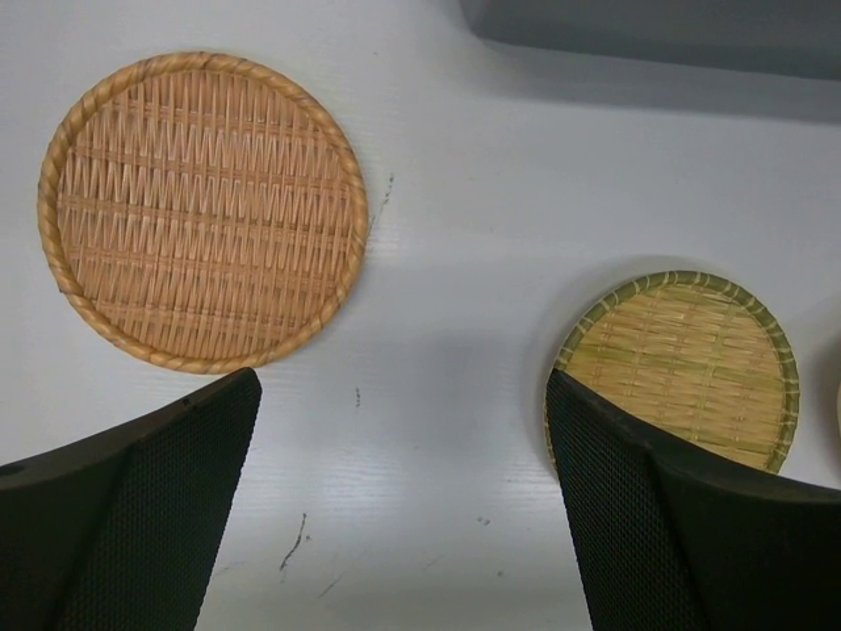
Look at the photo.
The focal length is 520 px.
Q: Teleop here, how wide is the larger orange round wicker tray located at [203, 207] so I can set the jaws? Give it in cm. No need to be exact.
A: Approx. 18 centimetres
